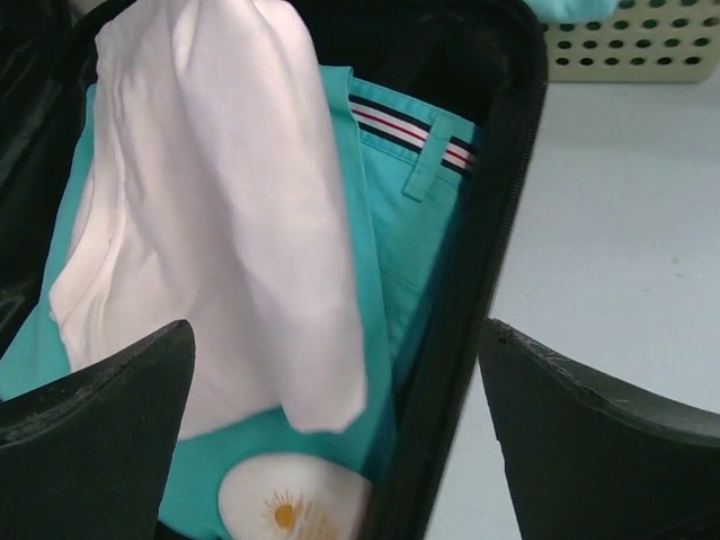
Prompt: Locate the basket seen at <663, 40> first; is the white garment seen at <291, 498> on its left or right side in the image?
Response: Left.

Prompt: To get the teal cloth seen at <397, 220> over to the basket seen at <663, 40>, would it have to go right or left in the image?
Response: Right.

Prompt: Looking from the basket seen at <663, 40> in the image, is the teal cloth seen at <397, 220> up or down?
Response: Down.

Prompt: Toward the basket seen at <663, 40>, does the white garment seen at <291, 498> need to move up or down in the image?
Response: Up.

